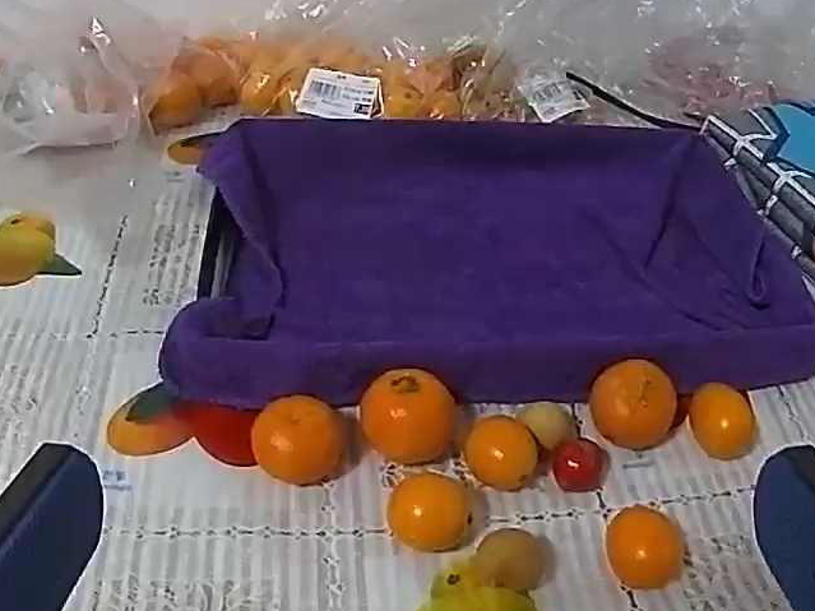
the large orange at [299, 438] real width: 4 centimeters
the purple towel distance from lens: 46 centimeters
